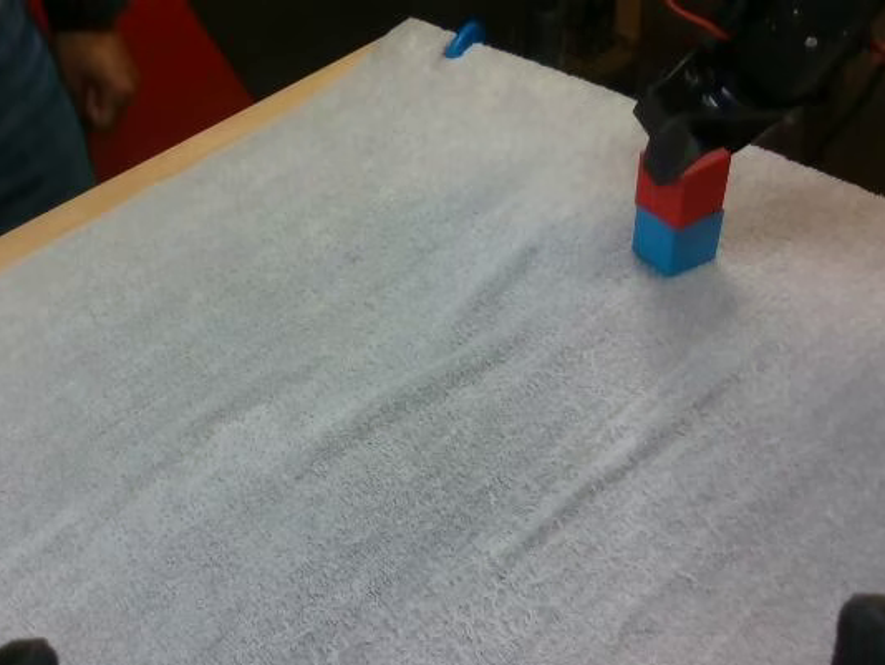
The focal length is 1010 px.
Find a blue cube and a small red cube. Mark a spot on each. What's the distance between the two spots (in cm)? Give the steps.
Blue cube: pixel (670, 249), depth ≈ 65.4 cm
Small red cube: pixel (681, 203), depth ≈ 62.6 cm
Gap across the image ≈ 2.4 cm
Depth gap = 65.4 - 62.6 = 2.8 cm
Straight-line distance = √(gap across the image² + depth gap²) = √(2.4² + 2.8²) = 3.7 cm
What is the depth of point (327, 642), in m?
0.494
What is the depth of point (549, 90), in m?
0.851
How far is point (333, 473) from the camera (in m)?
0.570
